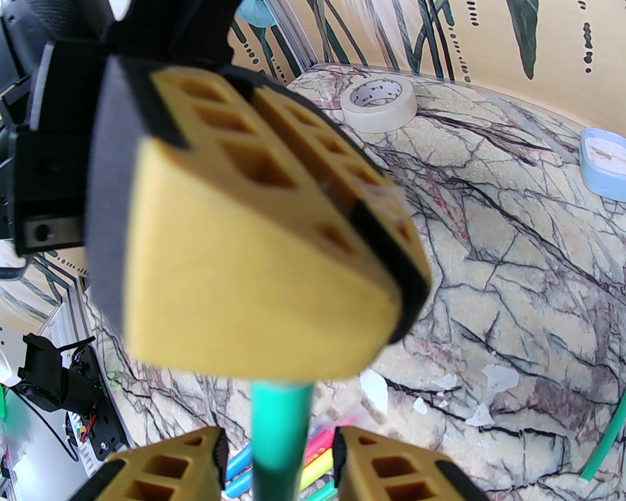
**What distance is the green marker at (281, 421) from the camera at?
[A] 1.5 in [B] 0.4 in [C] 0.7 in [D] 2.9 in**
D

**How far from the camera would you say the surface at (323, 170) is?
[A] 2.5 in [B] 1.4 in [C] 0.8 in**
A

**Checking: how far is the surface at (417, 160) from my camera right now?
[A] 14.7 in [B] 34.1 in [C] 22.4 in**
A

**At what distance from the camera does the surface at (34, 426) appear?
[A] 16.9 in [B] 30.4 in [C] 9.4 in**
A

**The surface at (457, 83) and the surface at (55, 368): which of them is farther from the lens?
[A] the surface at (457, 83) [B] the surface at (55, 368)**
A

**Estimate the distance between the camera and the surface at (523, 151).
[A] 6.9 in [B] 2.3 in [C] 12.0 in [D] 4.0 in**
C

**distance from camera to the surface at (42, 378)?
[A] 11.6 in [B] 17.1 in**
A

